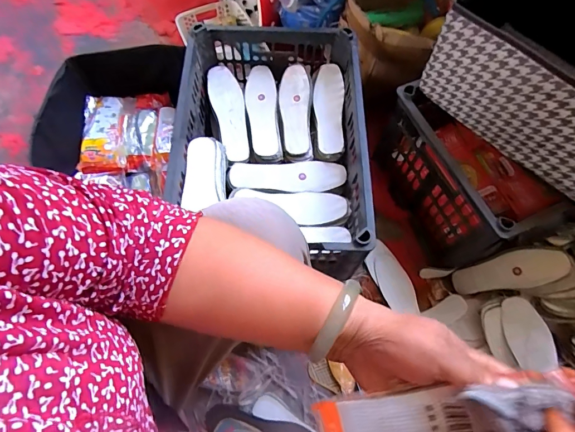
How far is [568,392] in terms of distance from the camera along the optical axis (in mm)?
235

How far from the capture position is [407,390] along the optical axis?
0.28 m

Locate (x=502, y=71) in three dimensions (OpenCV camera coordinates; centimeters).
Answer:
(32.2, -21.6, 54.8)

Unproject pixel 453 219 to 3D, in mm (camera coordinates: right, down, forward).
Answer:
(330, 6, 726)

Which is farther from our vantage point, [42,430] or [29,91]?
[29,91]

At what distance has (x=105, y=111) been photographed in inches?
37.04

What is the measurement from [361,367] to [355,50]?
2.178 feet

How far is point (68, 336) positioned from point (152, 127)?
2.652 feet

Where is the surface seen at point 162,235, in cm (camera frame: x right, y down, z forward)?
(-10.1, 1.6, 29.5)

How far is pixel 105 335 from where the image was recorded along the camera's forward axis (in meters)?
0.27

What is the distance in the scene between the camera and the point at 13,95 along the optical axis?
1082mm

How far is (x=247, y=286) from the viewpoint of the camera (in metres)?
0.29

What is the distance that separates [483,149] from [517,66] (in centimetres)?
39.4

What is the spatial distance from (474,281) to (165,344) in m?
0.63

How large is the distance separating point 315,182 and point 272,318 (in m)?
0.49

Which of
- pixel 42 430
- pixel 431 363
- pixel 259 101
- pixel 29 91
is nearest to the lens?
pixel 42 430

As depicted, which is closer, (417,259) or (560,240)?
(560,240)

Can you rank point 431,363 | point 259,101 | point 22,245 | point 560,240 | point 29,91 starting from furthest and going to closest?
point 29,91 → point 259,101 → point 560,240 → point 431,363 → point 22,245

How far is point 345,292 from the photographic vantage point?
0.972 ft

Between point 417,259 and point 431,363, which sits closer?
point 431,363

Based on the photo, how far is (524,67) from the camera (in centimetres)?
52.1

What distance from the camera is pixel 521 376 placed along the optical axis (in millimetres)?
249

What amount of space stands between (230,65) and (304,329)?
73.8 cm
